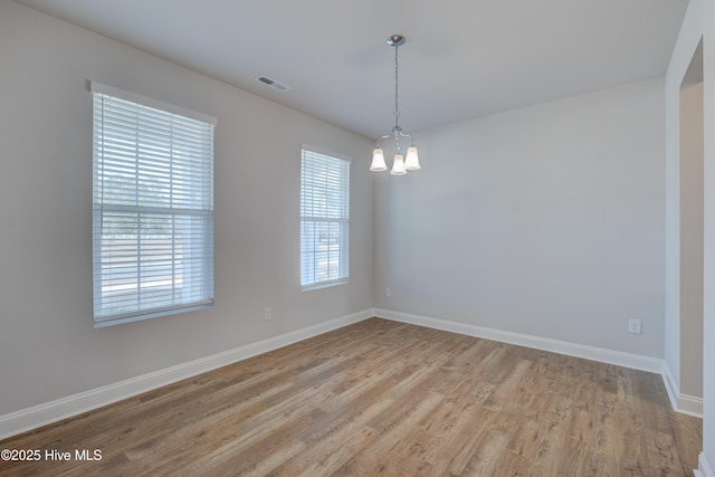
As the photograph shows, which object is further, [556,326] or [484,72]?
[556,326]

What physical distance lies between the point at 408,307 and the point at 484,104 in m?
2.84

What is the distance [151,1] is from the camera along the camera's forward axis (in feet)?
6.90

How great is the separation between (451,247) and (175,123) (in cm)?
339

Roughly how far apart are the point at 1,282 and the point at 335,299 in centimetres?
315

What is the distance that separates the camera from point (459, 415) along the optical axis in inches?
92.7

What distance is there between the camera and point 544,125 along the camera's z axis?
3.63 m

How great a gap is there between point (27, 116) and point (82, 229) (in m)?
0.79

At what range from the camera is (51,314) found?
7.37 feet

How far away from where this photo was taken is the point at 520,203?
3814 millimetres

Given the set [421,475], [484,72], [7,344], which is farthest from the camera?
[484,72]

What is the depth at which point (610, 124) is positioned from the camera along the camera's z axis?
10.7ft

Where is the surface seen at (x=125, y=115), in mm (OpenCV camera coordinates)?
(-1809, -959, 2555)

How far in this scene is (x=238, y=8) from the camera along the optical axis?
217 cm

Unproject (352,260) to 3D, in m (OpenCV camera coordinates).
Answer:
(-0.07, 0.33, 4.78)

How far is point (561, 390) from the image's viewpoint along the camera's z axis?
2.72m

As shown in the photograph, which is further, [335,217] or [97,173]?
[335,217]

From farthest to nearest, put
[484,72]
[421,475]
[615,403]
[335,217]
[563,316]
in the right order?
[335,217], [563,316], [484,72], [615,403], [421,475]

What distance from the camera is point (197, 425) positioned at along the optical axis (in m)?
2.21

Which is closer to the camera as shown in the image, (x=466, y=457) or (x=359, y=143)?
(x=466, y=457)

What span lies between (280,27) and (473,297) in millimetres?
3539

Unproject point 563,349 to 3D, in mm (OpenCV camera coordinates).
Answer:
(2220, 1191, 3525)

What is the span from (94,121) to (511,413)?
3724 mm
